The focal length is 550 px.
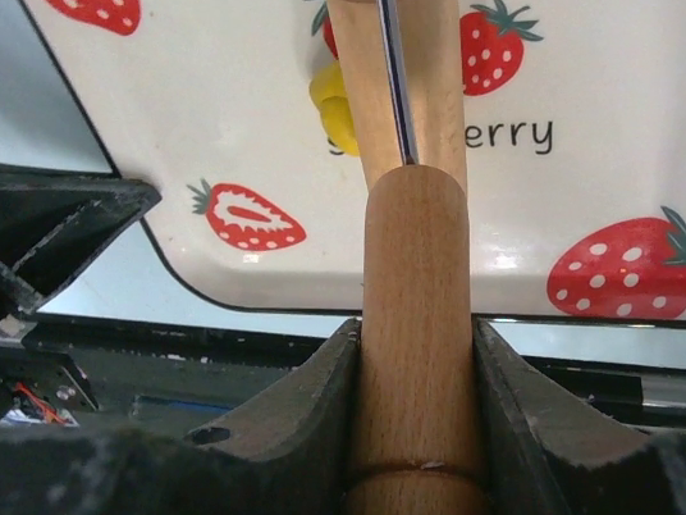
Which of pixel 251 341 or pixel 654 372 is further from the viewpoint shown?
pixel 251 341

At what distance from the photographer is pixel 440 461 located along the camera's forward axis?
0.099 meters

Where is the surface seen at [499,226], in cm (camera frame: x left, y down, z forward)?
(-8.0, -1.6, 27.4)

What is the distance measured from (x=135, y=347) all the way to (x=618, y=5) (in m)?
0.408

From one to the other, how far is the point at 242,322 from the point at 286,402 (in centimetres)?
31.1

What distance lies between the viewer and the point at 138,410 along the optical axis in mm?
509

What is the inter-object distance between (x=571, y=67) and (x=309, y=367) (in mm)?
177

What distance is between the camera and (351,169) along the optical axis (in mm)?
282

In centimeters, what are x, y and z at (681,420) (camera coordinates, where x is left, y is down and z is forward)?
(-21.0, 10.2, 31.5)

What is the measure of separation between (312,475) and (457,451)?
3.3cm

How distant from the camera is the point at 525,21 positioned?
21.1 centimetres

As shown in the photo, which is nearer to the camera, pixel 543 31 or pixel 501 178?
pixel 543 31

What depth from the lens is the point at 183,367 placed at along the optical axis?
0.447 metres

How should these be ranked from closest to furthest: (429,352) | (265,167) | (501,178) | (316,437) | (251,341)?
1. (316,437)
2. (429,352)
3. (501,178)
4. (265,167)
5. (251,341)

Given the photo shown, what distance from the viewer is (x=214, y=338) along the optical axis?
0.433 meters

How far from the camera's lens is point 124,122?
306mm

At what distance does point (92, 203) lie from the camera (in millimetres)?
306

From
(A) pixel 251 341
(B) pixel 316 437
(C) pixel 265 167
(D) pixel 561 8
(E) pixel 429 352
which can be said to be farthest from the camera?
(A) pixel 251 341

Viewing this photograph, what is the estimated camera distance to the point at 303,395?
93 mm

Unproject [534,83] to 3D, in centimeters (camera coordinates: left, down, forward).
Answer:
(-8.1, -7.3, 22.5)

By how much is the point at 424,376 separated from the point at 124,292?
35.0 cm

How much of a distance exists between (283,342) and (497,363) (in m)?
0.319

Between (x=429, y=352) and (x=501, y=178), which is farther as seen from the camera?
(x=501, y=178)
